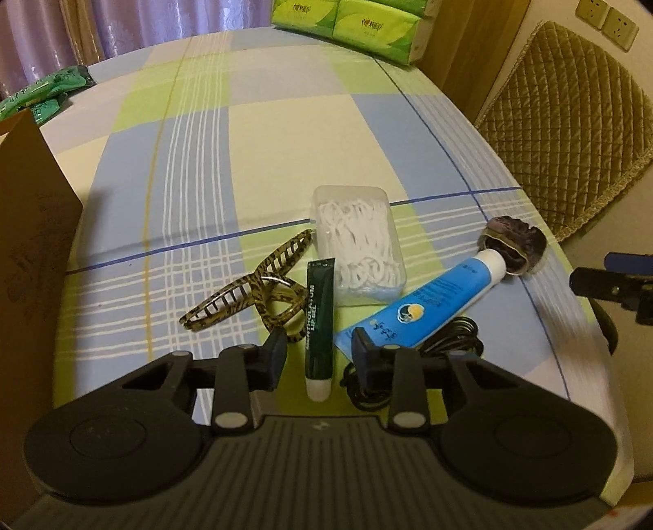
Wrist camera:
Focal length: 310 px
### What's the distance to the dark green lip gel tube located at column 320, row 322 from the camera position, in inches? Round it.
The dark green lip gel tube located at column 320, row 322 sits about 6 inches away.

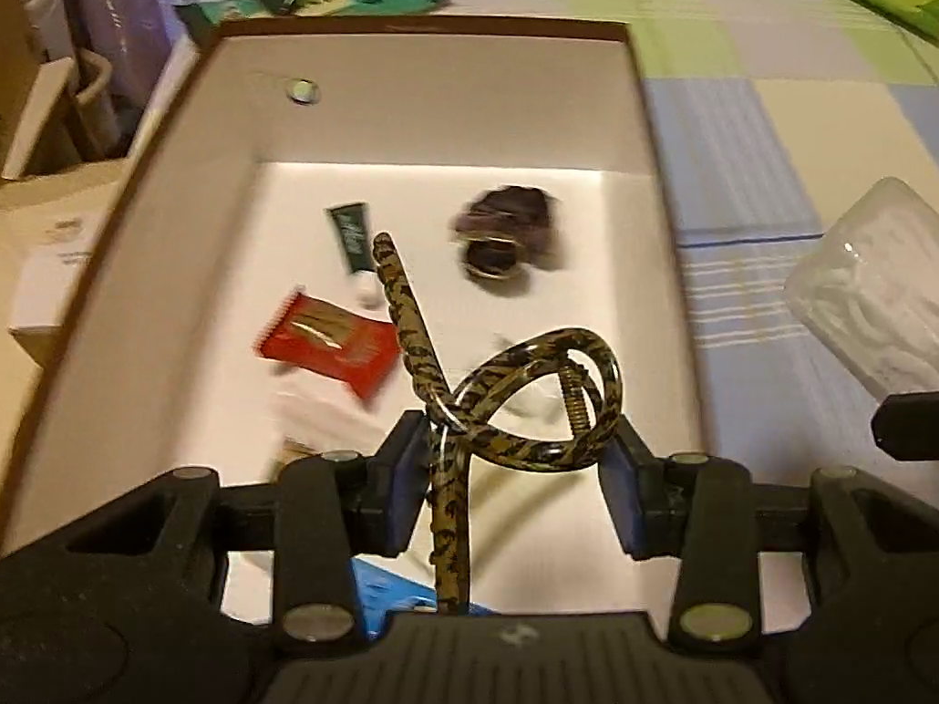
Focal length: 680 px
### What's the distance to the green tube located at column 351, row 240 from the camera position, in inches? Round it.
The green tube located at column 351, row 240 sits about 16 inches away.

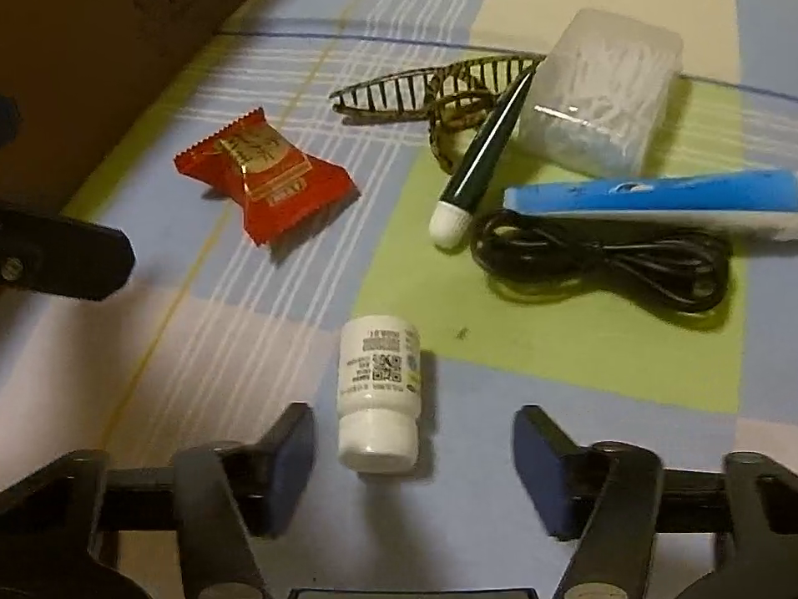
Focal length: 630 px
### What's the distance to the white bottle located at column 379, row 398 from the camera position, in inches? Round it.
The white bottle located at column 379, row 398 sits about 7 inches away.

